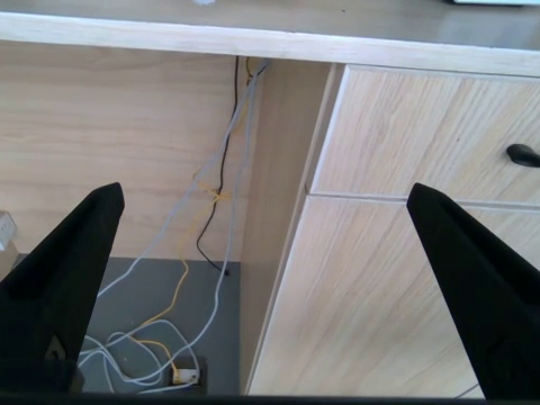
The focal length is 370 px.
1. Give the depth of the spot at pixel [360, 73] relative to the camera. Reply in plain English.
In camera coordinates, the spot at pixel [360, 73] has a depth of 28.2cm.
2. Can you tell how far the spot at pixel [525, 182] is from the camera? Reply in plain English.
Measured from the camera, the spot at pixel [525, 182] is 38.7cm away.
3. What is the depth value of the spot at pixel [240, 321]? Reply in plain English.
From the viewpoint of this photo, the spot at pixel [240, 321] is 106.2cm away.
